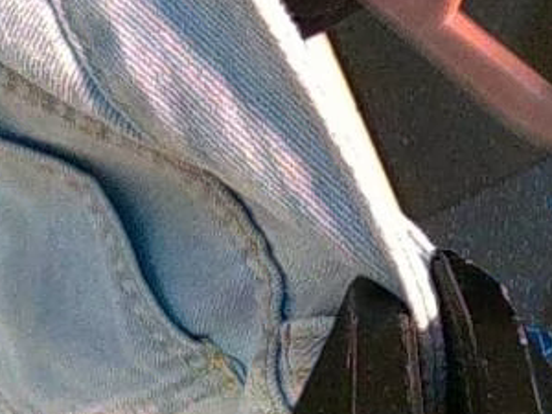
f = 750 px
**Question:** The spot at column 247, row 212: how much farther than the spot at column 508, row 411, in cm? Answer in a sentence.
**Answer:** Along the optical axis, the spot at column 247, row 212 is offset behind the spot at column 508, row 411 by 3.8 cm.

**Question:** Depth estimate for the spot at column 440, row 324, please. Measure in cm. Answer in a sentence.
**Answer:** The camera is separated from the spot at column 440, row 324 by 8.9 cm.

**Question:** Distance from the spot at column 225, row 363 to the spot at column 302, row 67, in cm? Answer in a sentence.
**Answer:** Measured in 3D, the distance from the spot at column 302, row 67 to the spot at column 225, row 363 is 6.5 cm.

